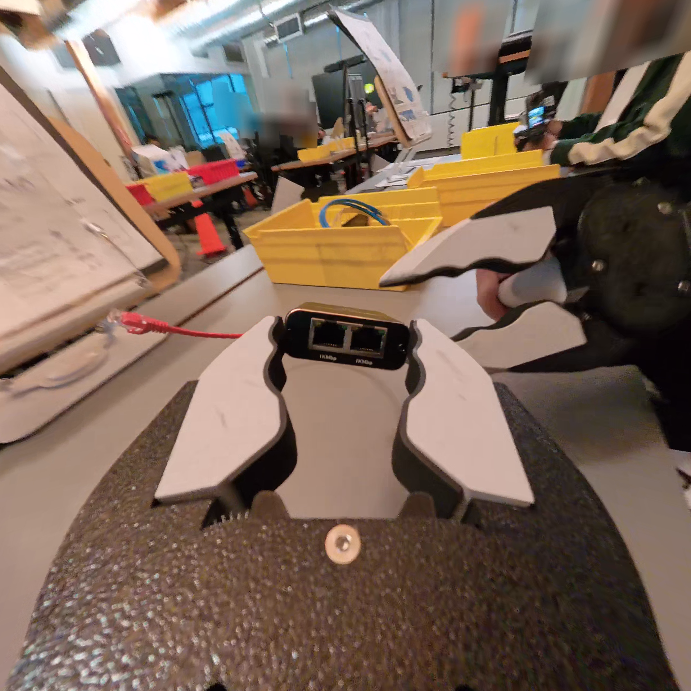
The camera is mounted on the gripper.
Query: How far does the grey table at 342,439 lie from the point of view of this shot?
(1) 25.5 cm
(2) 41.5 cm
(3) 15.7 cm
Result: (1) 25.5 cm
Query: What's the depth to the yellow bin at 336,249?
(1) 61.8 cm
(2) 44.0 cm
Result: (2) 44.0 cm
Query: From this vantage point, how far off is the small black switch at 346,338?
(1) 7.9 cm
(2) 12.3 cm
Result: (2) 12.3 cm
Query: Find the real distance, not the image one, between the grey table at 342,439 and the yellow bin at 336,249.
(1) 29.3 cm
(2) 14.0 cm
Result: (1) 29.3 cm
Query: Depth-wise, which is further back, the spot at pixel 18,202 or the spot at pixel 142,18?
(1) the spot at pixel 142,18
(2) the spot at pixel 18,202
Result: (1) the spot at pixel 142,18
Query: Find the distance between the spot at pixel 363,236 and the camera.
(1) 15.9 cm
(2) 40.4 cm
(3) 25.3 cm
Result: (2) 40.4 cm
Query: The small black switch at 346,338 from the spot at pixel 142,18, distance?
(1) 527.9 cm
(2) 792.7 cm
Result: (2) 792.7 cm
